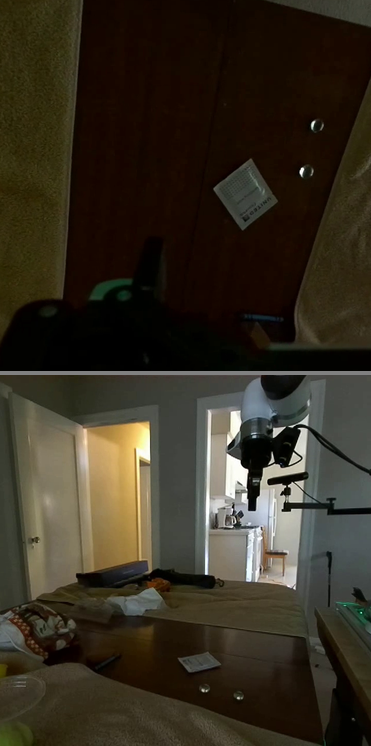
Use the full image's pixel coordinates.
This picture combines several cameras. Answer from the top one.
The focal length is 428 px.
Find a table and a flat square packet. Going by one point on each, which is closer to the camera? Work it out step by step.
Table: at (140, 157), depth ≈ 50.1 cm
Flat square packet: at (246, 194), depth ≈ 56.4 cm
Compare the depths: 50.1 < 56.4
Closer: table
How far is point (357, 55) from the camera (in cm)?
55.9
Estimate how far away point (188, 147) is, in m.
0.518
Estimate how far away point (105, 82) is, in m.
0.459
